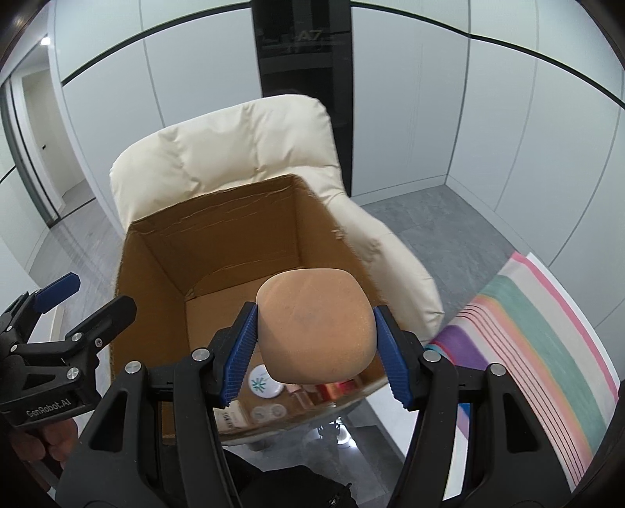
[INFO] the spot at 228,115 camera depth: 18in
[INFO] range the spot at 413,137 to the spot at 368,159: 12in
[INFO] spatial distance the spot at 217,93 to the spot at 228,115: 15in
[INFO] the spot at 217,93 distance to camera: 27in
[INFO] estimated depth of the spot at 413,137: 43in
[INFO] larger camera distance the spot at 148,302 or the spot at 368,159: the spot at 368,159
